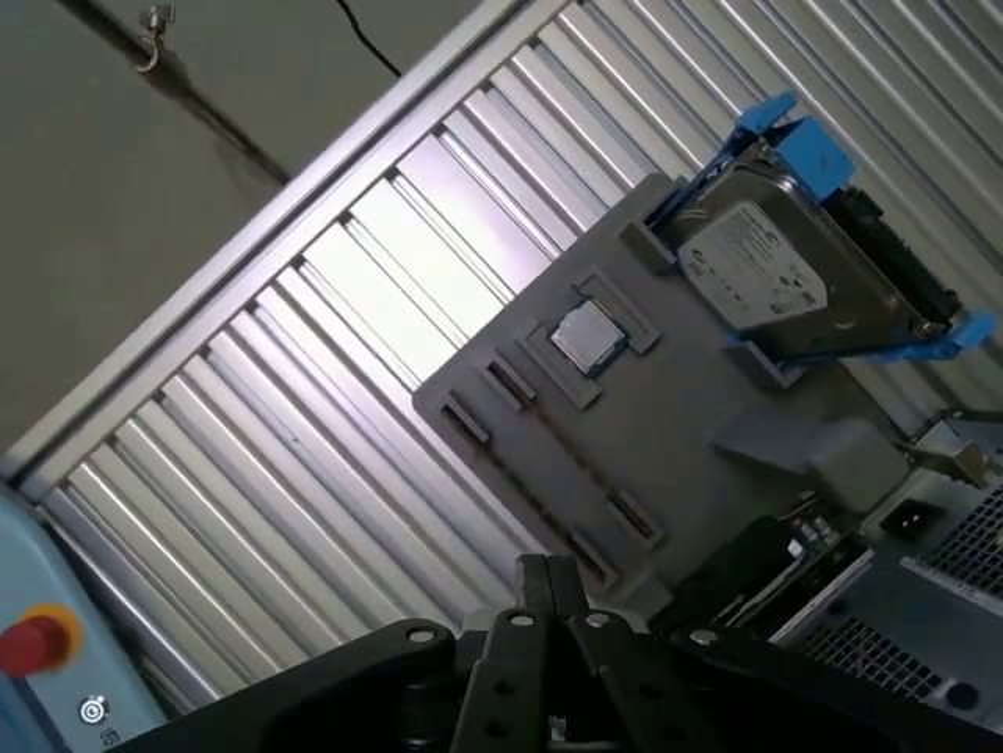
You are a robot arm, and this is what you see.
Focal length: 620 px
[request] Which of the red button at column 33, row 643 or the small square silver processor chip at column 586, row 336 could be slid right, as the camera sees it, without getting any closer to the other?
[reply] the small square silver processor chip
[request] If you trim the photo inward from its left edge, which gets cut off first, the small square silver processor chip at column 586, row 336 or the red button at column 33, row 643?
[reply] the red button
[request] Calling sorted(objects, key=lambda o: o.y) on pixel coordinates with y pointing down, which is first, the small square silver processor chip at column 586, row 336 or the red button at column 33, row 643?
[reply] the small square silver processor chip
